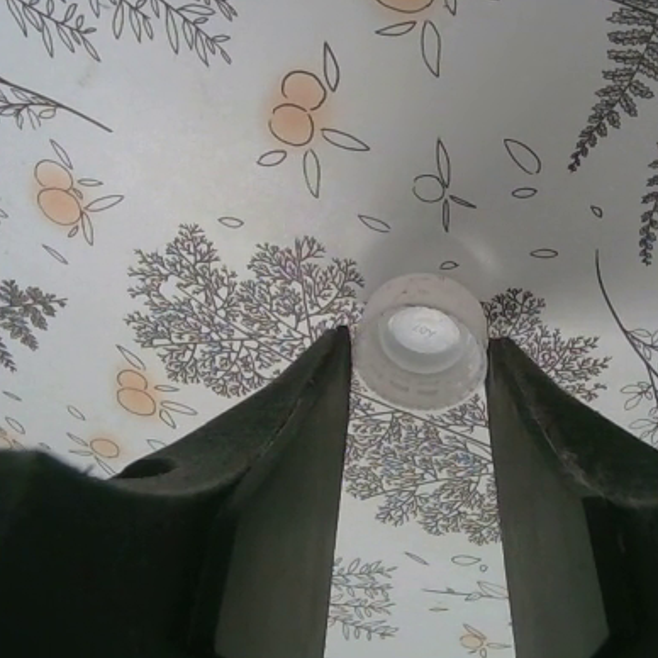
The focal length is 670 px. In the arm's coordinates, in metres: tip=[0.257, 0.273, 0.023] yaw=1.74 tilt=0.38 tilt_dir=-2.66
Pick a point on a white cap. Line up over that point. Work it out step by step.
White cap: pixel (419, 340)
Spot straight below the gripper: (417, 345)
Offset right in the picture ~ 0.001 m
Offset up in the picture ~ 0.003 m
Picture right, in the arm's axes = (cos(yaw), sin(yaw)) = (cos(1.74), sin(1.74)) = (-0.168, 0.986)
Picture up, in the arm's axes = (-sin(yaw), cos(yaw)) = (-0.986, -0.168)
Move = offset right * picture right + offset up * picture up = 0.001 * (-0.168, 0.986) + 0.003 * (-0.986, -0.168) = (-0.003, 0.000) m
Goal = tip + move = (0.257, 0.273) + (-0.003, 0.000) = (0.254, 0.273) m
Distance to move = sqrt((-0.003)**2 + 0.000**2) = 0.003 m
Lined up to begin with (within 0.02 m)? 0.003 < 0.02, so yes
